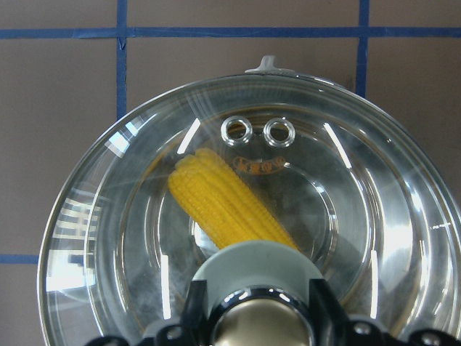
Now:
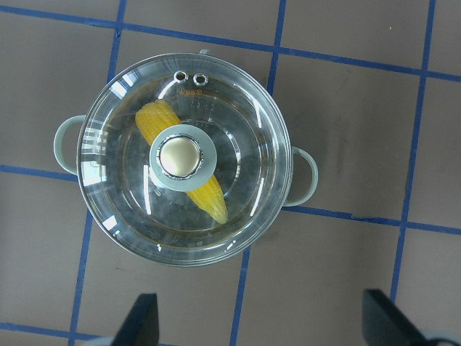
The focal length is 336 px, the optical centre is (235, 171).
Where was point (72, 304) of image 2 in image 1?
out of view
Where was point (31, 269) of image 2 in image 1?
out of view
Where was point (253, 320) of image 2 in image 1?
out of view
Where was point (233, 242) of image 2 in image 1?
out of view
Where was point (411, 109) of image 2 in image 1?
out of view
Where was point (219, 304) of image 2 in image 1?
out of view
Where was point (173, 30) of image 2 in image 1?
[203, 27]
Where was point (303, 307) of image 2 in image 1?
out of view
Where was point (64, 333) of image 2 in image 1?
out of view
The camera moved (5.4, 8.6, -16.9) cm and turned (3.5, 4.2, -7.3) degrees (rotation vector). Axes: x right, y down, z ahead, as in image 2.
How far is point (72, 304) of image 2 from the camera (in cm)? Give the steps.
In image 1: out of view, so can't triangulate
Depth ≈ 50.9 cm
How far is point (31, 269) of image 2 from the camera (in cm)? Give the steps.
In image 1: out of view, so can't triangulate
Depth ≈ 50.7 cm
